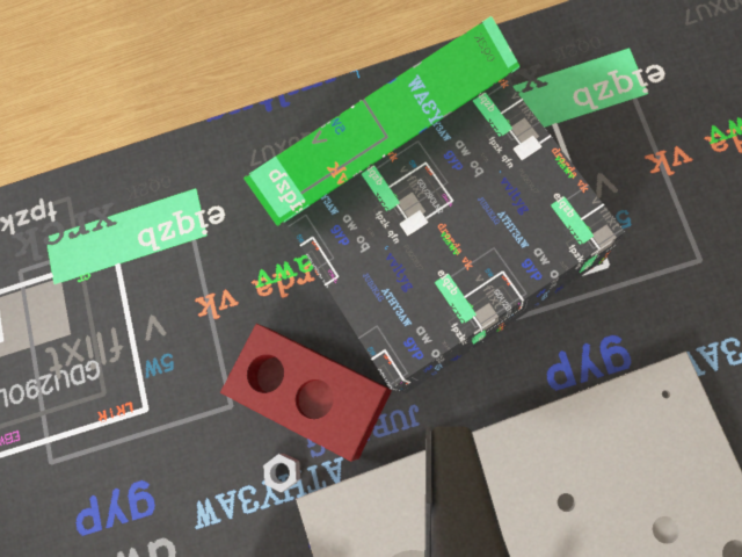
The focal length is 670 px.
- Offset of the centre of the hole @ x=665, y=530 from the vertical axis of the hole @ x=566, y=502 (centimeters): 4.7
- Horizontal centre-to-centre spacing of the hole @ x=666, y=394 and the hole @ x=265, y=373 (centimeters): 19.7
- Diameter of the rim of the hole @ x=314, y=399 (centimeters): 1.9
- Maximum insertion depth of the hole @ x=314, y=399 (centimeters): 0.7
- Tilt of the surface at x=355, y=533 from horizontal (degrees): 0
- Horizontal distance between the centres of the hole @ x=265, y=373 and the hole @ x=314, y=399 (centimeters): 2.9
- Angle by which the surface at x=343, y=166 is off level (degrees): 27
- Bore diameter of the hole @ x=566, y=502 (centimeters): 0.9
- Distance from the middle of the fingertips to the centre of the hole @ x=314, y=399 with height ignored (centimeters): 4.8
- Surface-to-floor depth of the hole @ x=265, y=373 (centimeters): 1.6
